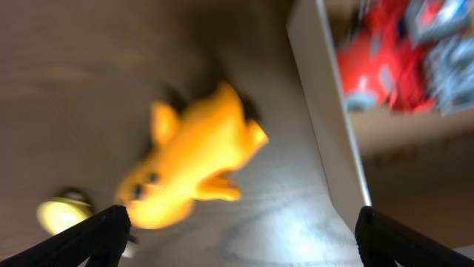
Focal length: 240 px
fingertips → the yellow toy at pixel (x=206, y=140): 0.092 meters
